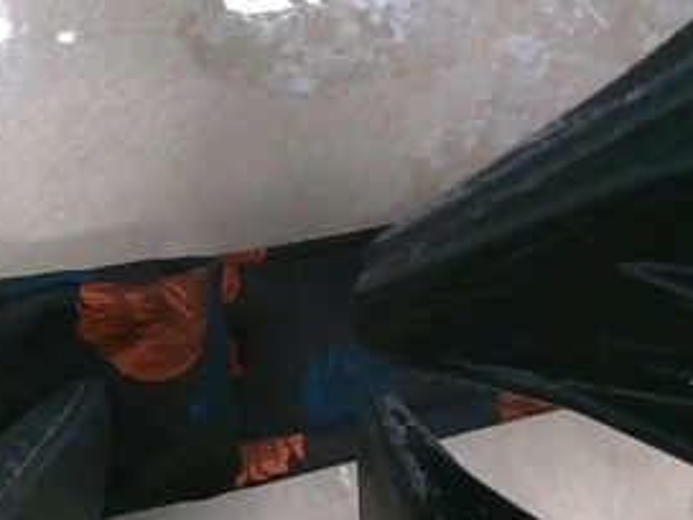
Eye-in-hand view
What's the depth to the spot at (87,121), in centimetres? Around 16.3cm
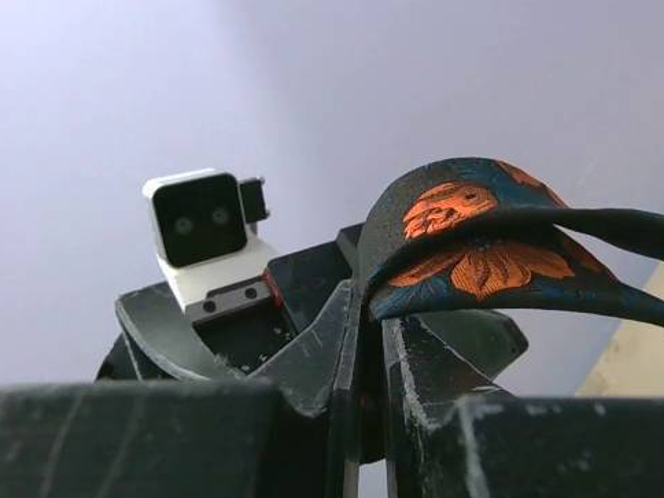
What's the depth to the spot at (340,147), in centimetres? Around 64.5cm
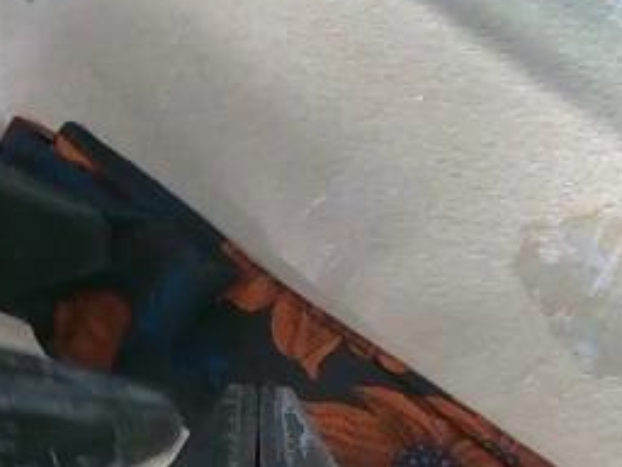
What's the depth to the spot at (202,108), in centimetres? Around 19.3cm
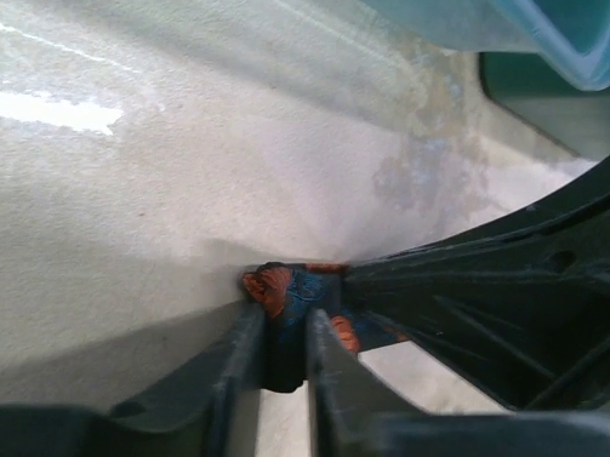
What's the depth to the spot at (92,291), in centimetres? Around 12.2cm
